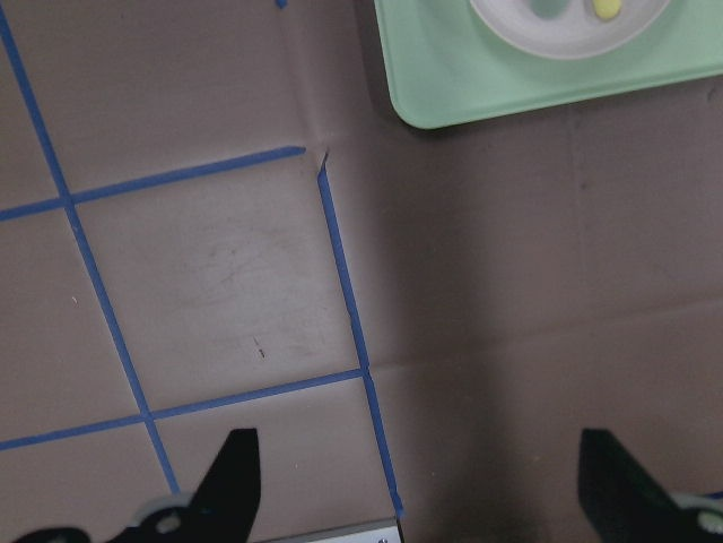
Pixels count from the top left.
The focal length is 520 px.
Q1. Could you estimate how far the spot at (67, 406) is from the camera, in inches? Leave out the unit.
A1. 22.0

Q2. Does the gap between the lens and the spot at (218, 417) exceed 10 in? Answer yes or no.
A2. Yes

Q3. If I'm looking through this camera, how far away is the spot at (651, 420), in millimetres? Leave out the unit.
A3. 587

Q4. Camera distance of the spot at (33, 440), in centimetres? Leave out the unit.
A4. 56.7

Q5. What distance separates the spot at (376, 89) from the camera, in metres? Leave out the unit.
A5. 0.485

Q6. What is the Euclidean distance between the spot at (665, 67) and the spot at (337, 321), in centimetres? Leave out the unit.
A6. 40.0

